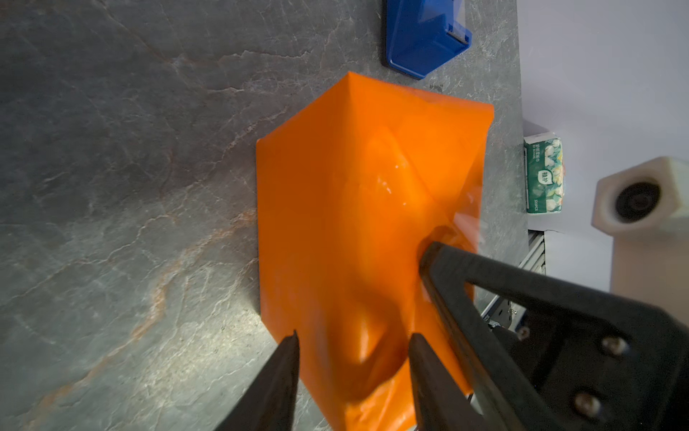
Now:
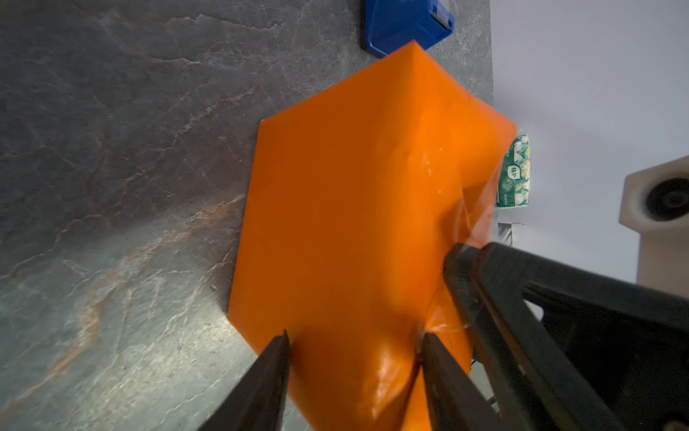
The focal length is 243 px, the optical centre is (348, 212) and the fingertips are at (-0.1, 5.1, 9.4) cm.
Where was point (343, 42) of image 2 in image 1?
[365, 61]
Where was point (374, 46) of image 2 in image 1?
[393, 62]
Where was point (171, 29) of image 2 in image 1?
[222, 65]
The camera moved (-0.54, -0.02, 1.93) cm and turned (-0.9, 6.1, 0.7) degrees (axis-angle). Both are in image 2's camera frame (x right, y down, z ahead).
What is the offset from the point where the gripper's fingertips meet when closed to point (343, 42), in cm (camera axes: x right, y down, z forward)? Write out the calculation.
Match in image 1: (365, 61)
Lens distortion: small
Corrected for the turn = (365, 61) rotated by (0.9, -6.1, -0.7) degrees = (337, 56)
Parallax in y = 56 - 42 = 14 px
Pixels from centre = 56 - 212 = -156 px
Depth = (focal length * move down - pixels from centre * move ahead) / parallax = (243 * (-0.02) - (-156) * 1.93) / 14 = (-4.86 - (-301.08)) / 14 = 296.22 / 14 = 21.2 cm
Right of the camera ~ -0.5 cm
Down from the camera ~ -13.9 cm
Offset = (right, down, depth) - fingertips = (-0.5, -13.9, 21.2) - (-0.1, 5.1, 9.4) = (-0.4, -19.0, 11.8) cm
Would closing now pinch that exact spot? no
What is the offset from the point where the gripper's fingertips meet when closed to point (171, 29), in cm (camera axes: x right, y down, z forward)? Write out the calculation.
Match in image 1: (222, 65)
Lens distortion: small
Corrected for the turn = (222, 65) rotated by (0.9, -6.1, -0.7) degrees = (184, 52)
Parallax in y = 52 - 29 = 23 px
Pixels from centre = 52 - 212 = -160 px
Depth = (focal length * move down - pixels from centre * move ahead) / parallax = (243 * (-0.02) - (-160) * 1.93) / 23 = (-4.86 - (-308.8)) / 23 = 303.94 / 23 = 13.2 cm
Right of the camera ~ -9.7 cm
Down from the camera ~ -9.3 cm
Offset = (right, down, depth) - fingertips = (-9.7, -9.3, 13.2) - (-0.1, 5.1, 9.4) = (-9.6, -14.4, 3.8) cm
Would closing now pinch that exact spot? no
